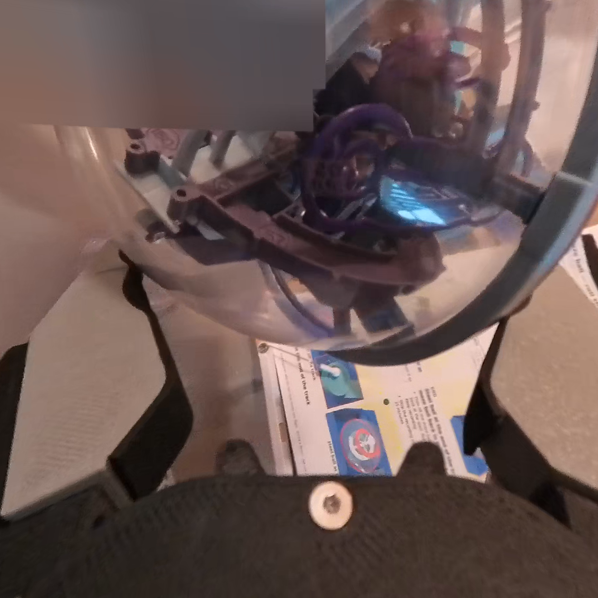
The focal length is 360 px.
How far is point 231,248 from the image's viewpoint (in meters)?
0.088

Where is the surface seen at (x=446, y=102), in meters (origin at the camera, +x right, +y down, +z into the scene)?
(0.030, -0.040, 0.067)

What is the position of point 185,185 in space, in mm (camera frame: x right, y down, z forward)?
(-25, -26, 82)

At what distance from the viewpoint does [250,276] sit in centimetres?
9.1

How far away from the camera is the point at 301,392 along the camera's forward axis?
17.40 inches

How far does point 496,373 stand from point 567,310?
0.104 feet

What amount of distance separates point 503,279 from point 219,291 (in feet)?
0.222

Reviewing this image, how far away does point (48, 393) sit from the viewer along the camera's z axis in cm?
7.5

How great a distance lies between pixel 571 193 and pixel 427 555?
0.205 feet

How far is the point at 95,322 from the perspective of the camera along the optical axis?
0.090 m

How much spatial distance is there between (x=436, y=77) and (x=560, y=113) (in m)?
0.024

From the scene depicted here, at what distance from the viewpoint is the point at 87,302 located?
0.096 m

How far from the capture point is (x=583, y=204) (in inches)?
2.40

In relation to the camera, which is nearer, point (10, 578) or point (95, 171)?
point (10, 578)

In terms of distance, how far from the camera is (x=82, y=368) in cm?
8.0

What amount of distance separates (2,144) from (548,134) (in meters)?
0.435

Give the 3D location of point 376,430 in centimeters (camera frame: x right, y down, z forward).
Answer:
(8.9, 14.1, 42.2)

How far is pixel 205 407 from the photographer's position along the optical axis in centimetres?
42.9

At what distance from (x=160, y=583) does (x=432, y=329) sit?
0.067 metres
